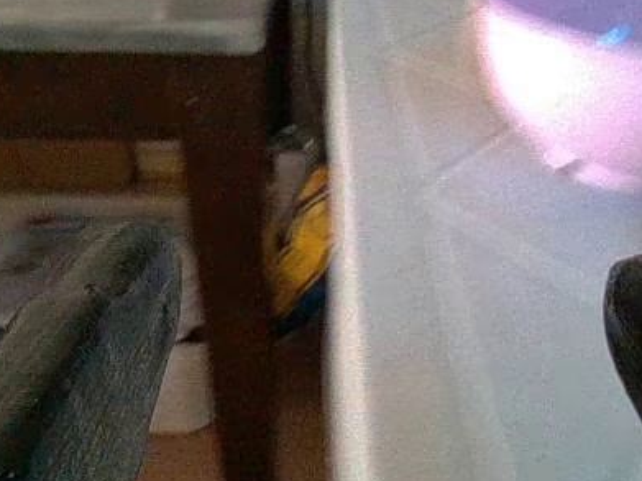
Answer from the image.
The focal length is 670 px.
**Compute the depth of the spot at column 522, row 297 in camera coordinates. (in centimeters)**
21 cm

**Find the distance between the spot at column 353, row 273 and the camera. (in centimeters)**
22 cm

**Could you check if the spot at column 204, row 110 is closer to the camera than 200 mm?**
no

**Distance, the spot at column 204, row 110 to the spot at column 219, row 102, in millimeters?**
13 mm

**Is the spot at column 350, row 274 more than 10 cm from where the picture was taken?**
yes

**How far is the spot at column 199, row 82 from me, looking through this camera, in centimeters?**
45 cm

